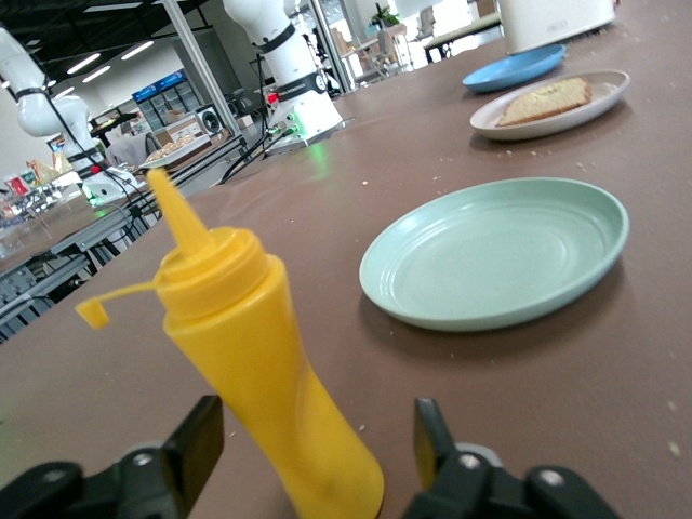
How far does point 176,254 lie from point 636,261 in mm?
286

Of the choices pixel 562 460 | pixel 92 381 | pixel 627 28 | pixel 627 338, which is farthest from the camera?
pixel 627 28

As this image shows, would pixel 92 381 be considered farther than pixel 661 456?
Yes

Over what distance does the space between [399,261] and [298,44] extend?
0.85 metres

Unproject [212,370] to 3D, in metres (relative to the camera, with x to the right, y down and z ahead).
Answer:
(-0.044, 0.035, 0.135)

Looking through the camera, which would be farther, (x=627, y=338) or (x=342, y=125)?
(x=342, y=125)

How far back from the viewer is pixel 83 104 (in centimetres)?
157.9

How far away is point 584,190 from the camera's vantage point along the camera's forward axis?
33.1 cm

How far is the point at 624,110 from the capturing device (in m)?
0.50

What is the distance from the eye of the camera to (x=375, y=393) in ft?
0.87

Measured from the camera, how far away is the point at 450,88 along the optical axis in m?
1.02

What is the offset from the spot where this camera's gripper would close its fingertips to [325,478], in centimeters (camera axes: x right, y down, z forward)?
(0.2, 2.8, 0.5)

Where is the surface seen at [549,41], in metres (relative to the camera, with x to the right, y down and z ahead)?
(0.463, -0.507, 0.955)

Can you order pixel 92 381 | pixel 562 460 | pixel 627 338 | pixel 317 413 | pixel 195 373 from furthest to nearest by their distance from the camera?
pixel 92 381
pixel 195 373
pixel 627 338
pixel 562 460
pixel 317 413

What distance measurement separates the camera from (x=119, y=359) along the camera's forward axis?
17.27 inches

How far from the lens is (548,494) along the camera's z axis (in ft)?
0.31

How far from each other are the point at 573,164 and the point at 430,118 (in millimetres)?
448

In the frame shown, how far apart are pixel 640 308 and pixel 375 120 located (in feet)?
2.85

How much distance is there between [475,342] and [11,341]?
0.68 meters

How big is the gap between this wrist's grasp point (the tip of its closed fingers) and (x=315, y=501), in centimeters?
4.1

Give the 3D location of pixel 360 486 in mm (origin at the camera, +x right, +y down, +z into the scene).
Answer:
(5, 99, 183)

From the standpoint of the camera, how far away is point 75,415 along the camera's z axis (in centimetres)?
37.5

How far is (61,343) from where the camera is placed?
54.0 cm

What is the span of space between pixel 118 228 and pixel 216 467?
1.42 metres

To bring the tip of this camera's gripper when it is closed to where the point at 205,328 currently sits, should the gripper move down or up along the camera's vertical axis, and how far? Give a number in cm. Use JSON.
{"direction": "up", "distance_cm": 4.0}

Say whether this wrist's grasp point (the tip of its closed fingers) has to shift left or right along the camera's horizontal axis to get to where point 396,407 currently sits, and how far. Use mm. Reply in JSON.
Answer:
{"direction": "right", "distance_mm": 39}

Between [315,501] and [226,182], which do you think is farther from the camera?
[226,182]
